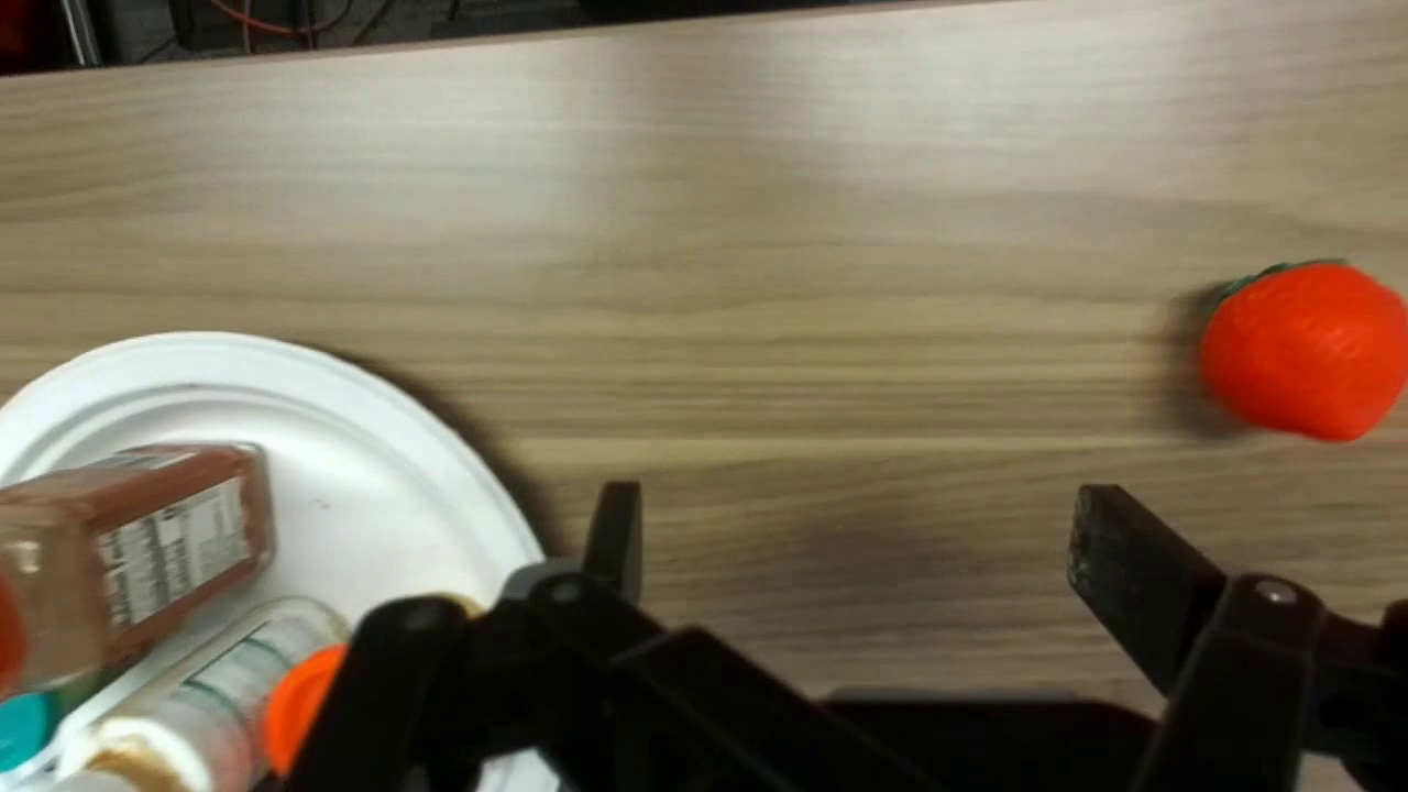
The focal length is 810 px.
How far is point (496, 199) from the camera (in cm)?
24.6
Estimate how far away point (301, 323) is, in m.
0.257
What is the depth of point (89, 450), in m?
0.259
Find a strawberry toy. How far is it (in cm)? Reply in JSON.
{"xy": [1302, 350], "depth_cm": 19.8}
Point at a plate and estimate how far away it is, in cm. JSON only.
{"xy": [398, 518], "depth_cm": 26.4}
